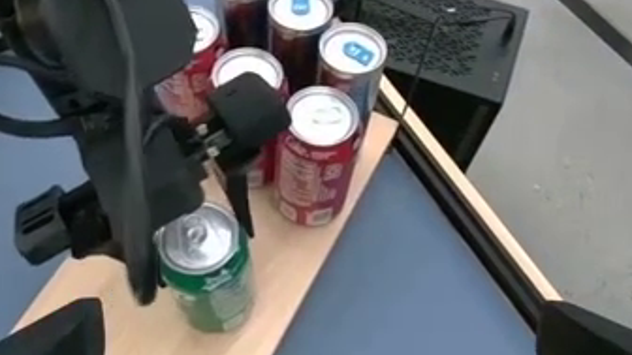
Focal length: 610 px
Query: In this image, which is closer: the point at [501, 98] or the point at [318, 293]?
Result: the point at [318, 293]
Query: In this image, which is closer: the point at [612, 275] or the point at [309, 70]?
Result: the point at [309, 70]
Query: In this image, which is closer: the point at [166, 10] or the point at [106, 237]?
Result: the point at [166, 10]
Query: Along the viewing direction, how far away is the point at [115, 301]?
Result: roughly 49 cm
